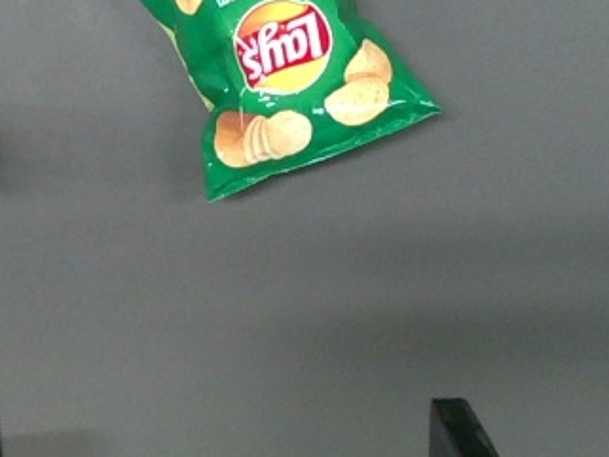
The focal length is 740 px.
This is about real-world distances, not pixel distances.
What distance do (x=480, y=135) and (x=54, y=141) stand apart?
32.5cm

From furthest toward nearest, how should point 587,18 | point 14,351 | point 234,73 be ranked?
point 14,351 → point 587,18 → point 234,73

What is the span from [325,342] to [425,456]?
12.8 cm

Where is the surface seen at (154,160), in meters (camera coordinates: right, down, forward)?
(-0.115, -0.053, 0.557)

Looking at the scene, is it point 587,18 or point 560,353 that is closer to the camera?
point 587,18

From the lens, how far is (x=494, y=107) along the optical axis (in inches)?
21.91

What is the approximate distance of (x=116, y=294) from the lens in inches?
22.90

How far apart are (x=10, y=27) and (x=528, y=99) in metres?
0.393

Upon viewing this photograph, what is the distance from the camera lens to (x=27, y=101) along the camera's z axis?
543 mm

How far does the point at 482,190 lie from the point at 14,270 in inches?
14.60

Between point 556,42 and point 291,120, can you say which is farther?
point 556,42

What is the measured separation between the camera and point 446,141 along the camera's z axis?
22.10 inches

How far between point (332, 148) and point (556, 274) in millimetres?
207

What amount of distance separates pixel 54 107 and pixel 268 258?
20.2 cm

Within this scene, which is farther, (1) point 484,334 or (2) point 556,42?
(1) point 484,334

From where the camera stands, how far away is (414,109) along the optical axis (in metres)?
0.531

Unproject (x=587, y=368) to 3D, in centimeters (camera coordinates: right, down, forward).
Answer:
(22.4, 11.0, 60.9)

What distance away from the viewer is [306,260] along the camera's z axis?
1.902 feet

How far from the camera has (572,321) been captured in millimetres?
599

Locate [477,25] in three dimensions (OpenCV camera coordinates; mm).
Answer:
(128, -151, 542)

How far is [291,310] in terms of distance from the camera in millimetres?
589

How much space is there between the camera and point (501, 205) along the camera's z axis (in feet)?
1.886

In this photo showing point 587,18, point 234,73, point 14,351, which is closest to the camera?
point 234,73
